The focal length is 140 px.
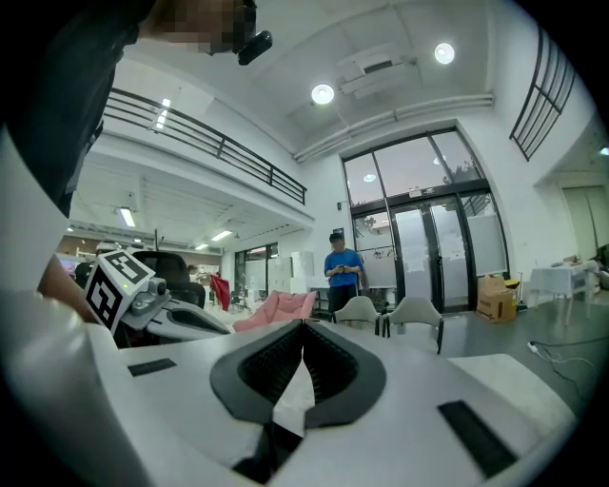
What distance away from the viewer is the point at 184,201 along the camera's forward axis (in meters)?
2.350

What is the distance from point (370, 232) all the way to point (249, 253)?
4.371 metres

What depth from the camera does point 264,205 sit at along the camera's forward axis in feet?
8.654

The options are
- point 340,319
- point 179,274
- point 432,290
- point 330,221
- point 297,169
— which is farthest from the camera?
point 297,169

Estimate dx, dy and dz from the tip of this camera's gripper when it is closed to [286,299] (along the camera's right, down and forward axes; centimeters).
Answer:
(-18.7, 52.0, 154.1)

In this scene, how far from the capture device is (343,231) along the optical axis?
132.40 inches

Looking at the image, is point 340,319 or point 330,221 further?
point 330,221

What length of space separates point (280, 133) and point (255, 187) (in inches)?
90.35

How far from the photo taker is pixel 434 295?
2350 mm

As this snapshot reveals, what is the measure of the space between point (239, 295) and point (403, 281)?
541.1 centimetres

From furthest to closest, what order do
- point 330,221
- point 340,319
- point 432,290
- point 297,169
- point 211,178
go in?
point 297,169 → point 330,221 → point 432,290 → point 211,178 → point 340,319

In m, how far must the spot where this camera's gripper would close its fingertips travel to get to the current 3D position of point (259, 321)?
1.547

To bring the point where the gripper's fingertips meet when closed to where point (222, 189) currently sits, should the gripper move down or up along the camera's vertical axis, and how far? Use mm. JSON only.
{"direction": "up", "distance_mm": 1001}

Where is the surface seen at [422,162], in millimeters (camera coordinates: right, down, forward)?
(2954, -2192, 2609)

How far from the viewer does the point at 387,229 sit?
9.914ft

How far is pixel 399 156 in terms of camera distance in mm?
2965

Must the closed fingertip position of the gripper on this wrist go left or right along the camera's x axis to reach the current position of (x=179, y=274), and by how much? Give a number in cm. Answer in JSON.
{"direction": "left", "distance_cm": 62.7}

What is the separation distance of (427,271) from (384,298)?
111.1 centimetres

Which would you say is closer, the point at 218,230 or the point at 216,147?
the point at 216,147

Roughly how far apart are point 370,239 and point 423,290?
1.665 meters

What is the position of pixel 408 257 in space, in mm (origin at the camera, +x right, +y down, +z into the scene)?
(2313, 143, 2747)

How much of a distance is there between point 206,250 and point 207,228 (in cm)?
182.8

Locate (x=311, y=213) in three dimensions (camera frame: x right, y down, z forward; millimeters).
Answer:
(228, -1018, 3847)

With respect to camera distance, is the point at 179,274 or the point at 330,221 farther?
the point at 330,221

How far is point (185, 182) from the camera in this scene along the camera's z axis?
1579mm

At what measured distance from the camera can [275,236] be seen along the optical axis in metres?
4.618

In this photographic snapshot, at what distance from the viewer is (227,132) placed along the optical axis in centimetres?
230.2
